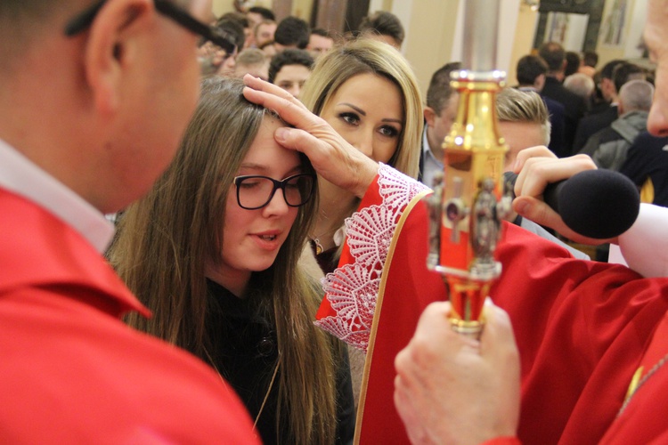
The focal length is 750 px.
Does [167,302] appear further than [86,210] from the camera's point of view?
Yes

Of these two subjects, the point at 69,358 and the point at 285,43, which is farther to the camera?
the point at 285,43

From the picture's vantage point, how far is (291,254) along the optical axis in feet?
6.74

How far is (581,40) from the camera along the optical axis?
12.1 m

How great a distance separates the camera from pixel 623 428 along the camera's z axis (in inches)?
44.4

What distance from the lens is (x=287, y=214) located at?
6.21 ft

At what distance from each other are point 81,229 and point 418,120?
2.23 metres

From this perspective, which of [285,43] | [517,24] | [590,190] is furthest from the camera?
[517,24]

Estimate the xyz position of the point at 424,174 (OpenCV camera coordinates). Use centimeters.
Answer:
(48, -25, 404)

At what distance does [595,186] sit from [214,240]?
1004mm

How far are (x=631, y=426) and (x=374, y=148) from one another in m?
1.86

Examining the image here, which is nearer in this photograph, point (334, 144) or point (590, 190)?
point (590, 190)

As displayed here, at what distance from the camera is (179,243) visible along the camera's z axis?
1864mm

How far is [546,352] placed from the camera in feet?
4.59

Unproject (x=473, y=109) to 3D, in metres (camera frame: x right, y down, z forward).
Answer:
(0.17, -0.14, 0.91)

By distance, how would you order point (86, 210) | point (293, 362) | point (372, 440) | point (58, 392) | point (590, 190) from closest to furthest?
1. point (58, 392)
2. point (86, 210)
3. point (590, 190)
4. point (372, 440)
5. point (293, 362)

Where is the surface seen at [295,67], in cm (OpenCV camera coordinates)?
(-23, -91, 443)

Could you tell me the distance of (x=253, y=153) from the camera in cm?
184

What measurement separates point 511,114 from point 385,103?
2.31ft

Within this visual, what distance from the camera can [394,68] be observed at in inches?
113

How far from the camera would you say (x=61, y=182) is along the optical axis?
0.79 metres

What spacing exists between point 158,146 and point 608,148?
189 inches

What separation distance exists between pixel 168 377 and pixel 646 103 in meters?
5.50
